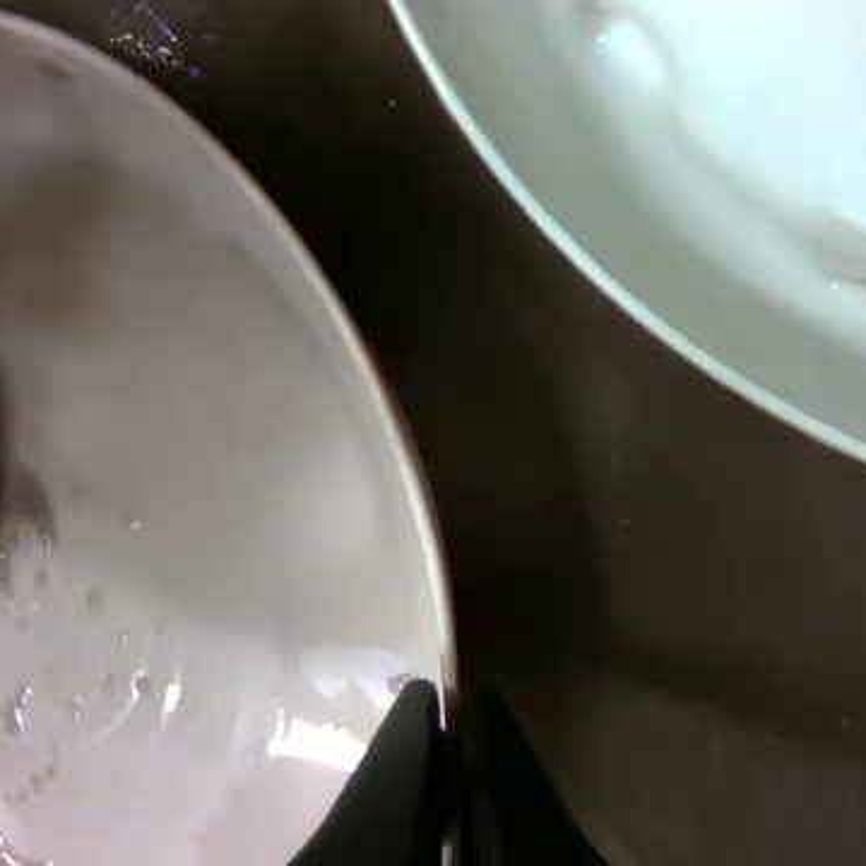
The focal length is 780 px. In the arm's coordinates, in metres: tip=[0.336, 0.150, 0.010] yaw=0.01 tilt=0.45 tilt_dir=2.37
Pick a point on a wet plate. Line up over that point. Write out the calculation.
Wet plate: at (169, 482)
Spot straight below the gripper: (490, 660)
Error right in the image ~ -0.050 m
Error up in the image ~ 0.023 m
Image right, in the arm's axes = (cos(yaw), sin(yaw)) = (cos(0.01), sin(0.01)) = (1.000, 0.010)
Image up, in the arm's axes = (-sin(yaw), cos(yaw)) = (-0.010, 1.000)
Move = error right * image right + error up * image up = -0.050 * (1.000, 0.010) + 0.023 * (-0.010, 1.000) = (-0.050, 0.022) m
Goal = tip + move = (0.336, 0.150) + (-0.050, 0.022) = (0.286, 0.172) m
Distance to move = sqrt((-0.050)**2 + 0.022**2) = 0.055 m
Lined up already (within 0.02 m)? 0.055 >= 0.02, so no
